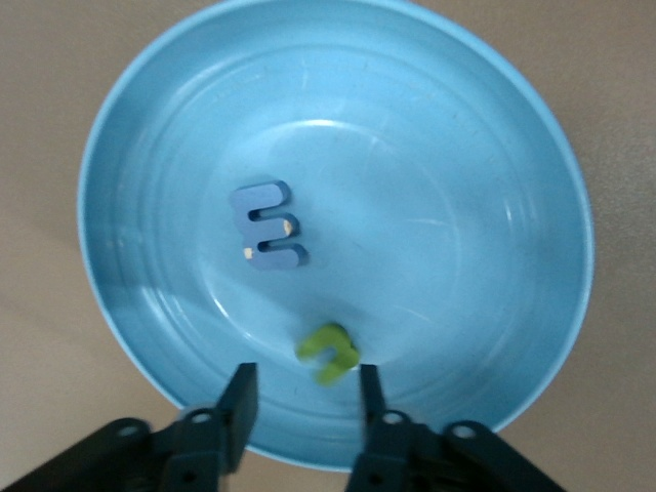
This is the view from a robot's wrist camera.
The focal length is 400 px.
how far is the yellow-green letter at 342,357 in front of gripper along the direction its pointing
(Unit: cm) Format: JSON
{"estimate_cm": 2.1}
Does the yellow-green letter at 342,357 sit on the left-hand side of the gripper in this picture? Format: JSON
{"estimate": false}
